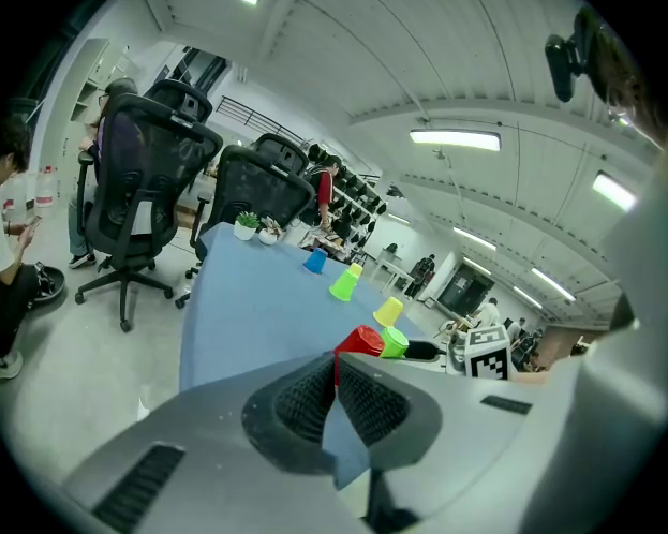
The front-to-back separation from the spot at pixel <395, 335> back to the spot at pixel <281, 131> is 4.65 m.
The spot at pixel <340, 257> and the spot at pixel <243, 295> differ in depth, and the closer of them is the spot at pixel <243, 295>.
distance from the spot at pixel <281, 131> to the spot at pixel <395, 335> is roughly 7.25 m
